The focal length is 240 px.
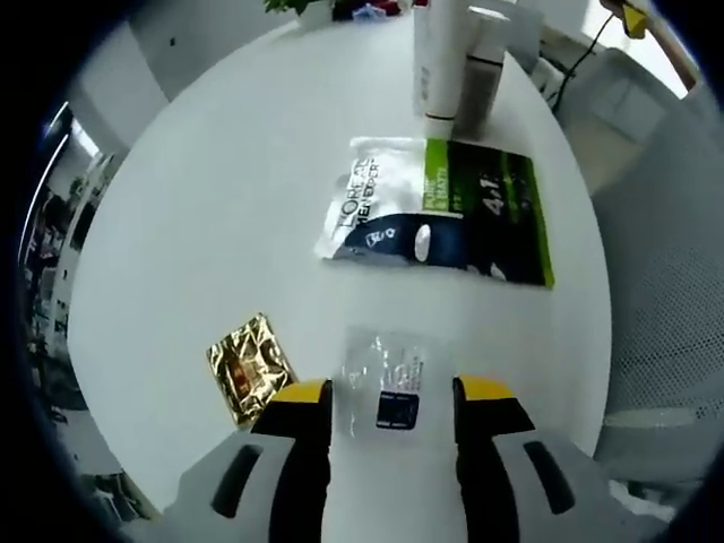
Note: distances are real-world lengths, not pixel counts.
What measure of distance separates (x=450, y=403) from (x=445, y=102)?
0.636 ft

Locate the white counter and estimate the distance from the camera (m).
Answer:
(204,215), 0.176 m

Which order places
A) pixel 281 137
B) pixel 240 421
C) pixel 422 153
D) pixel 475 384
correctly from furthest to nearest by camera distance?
pixel 281 137
pixel 422 153
pixel 240 421
pixel 475 384

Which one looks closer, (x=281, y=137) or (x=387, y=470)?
(x=387, y=470)

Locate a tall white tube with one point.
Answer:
(439, 55)

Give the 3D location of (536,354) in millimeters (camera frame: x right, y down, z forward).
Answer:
(94, 47, 121)

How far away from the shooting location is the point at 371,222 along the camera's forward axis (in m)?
0.15

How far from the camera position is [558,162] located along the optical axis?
0.17m

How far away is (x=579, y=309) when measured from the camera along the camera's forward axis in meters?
0.13

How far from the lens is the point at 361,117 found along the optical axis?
0.20 metres

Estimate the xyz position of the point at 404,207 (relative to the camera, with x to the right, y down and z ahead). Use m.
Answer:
(0.013, -0.047, 0.155)

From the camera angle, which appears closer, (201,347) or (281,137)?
(201,347)

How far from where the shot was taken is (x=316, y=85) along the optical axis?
23.6cm

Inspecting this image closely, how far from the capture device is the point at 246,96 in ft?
0.85

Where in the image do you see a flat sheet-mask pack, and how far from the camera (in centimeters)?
(441, 209), 15.2 centimeters

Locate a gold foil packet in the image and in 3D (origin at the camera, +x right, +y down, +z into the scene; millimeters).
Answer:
[249, 369], at (-89, 59, 131)

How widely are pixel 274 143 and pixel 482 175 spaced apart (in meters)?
0.20

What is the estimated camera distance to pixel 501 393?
8.3 centimetres

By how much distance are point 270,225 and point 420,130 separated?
0.15 metres

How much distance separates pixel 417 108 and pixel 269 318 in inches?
8.72

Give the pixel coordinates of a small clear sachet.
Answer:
(385, 379)

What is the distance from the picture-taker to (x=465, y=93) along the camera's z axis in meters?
0.13
